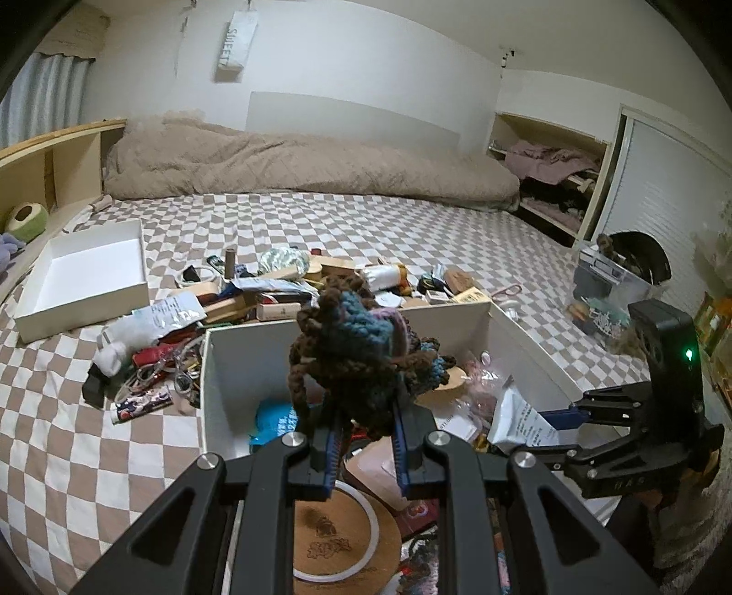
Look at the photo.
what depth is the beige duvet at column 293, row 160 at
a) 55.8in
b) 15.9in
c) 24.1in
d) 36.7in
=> d)
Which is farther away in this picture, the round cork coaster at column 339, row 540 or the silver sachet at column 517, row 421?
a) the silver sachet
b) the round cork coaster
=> a)
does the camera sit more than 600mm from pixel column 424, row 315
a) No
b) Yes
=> a)
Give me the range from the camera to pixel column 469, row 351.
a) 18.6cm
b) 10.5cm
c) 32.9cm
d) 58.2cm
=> c)
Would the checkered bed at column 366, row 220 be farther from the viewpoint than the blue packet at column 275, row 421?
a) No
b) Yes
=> b)
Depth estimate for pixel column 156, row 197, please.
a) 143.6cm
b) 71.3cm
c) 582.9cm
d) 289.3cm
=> b)
